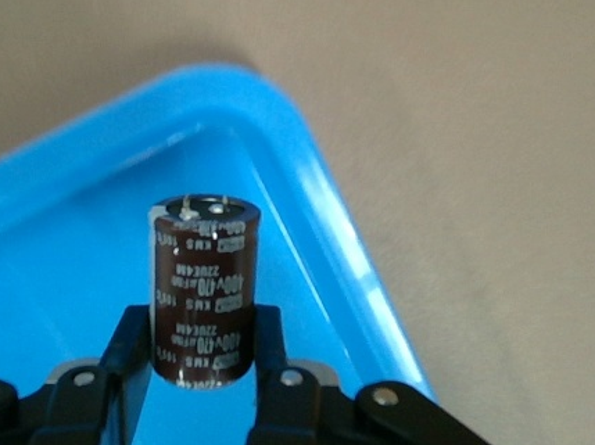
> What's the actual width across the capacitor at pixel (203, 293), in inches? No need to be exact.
1 in.
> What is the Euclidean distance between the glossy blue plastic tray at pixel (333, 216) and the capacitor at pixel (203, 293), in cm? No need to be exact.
7 cm.
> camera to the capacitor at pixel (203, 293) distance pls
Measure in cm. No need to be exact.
14 cm.
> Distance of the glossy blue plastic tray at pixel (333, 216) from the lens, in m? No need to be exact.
0.19 m.
